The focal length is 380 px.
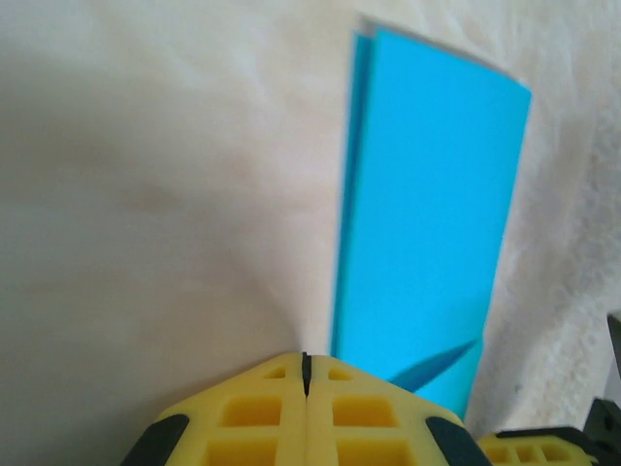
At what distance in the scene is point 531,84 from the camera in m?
0.156

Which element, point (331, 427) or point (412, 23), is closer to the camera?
point (331, 427)

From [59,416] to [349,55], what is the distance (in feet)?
0.294

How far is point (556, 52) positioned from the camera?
6.56 inches

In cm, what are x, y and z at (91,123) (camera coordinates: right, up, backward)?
(-3.1, 1.6, -5.5)

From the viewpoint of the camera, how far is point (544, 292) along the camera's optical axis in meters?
0.233

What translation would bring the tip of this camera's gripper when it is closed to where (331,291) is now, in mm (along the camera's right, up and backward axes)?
(6, 20, -5)

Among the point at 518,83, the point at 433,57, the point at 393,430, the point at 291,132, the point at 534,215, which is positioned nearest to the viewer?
the point at 393,430

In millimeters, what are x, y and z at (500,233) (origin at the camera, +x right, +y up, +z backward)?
(85, 1, -164)

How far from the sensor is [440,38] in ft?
0.352

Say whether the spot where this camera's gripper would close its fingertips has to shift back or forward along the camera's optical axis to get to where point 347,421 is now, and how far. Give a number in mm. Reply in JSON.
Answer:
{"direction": "back", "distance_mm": 20}

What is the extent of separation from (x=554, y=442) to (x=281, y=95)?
197 mm

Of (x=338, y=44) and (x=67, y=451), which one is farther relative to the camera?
(x=338, y=44)

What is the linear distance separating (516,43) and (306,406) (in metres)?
0.147

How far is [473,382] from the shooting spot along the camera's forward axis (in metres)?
0.183

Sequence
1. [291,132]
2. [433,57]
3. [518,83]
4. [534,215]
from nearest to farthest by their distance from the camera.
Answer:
[291,132]
[433,57]
[518,83]
[534,215]

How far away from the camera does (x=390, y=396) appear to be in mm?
71

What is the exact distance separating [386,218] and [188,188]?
0.059m

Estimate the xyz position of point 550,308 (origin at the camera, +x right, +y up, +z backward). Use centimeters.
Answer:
(16.3, -4.7, -24.9)

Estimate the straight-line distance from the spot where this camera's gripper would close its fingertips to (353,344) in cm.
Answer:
2.1

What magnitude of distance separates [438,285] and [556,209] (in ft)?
0.416

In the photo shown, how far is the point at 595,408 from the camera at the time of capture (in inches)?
7.81

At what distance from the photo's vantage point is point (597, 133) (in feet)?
0.782

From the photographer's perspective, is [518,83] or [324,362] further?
[518,83]

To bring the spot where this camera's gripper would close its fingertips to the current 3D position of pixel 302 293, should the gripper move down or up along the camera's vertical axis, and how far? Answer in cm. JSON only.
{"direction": "up", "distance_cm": 2.0}

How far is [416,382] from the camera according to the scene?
13.7cm
